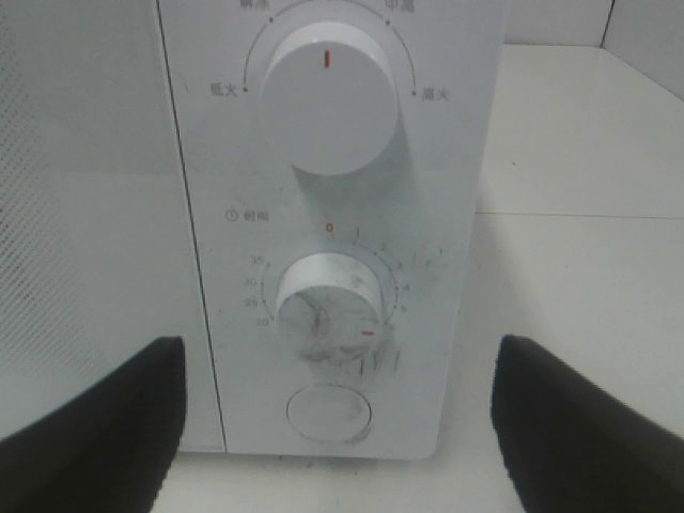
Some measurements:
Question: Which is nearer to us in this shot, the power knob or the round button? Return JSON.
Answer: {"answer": "power knob"}

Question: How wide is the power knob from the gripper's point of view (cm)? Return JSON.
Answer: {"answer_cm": 3.5}

